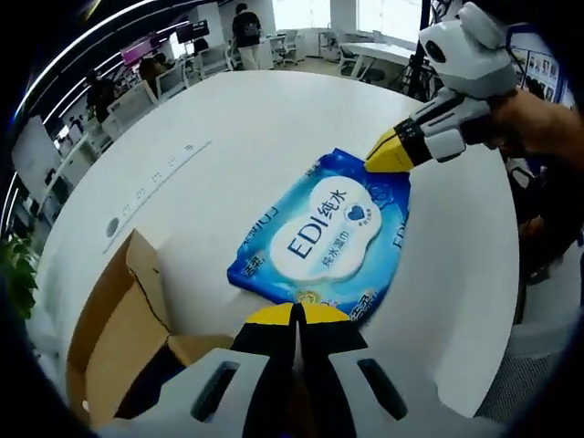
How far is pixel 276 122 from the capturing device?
321mm

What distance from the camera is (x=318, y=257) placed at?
14.4cm

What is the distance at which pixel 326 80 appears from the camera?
454 millimetres

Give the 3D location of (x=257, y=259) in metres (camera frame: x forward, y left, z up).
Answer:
(0.147, 0.032, -0.033)

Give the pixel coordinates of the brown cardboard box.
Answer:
[119,338]

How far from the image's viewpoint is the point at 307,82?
45.0 cm

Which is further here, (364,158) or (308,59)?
(308,59)

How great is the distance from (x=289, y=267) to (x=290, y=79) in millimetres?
563

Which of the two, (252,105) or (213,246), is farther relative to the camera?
(252,105)

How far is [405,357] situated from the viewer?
0.388 ft

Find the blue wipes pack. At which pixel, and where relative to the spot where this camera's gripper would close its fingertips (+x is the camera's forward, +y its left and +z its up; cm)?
(318, 233), offset (3.1, -1.9, 3.7)

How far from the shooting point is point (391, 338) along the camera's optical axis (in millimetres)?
131

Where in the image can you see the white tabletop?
[274, 119]

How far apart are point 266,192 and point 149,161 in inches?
12.06

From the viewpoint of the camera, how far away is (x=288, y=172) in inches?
9.66

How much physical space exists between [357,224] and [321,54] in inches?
196.42

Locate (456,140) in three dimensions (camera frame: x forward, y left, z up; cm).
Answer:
(9.6, -11.4, 5.5)

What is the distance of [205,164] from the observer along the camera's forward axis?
27.3cm

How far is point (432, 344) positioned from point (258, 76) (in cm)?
79.4

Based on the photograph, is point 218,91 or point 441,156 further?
point 218,91
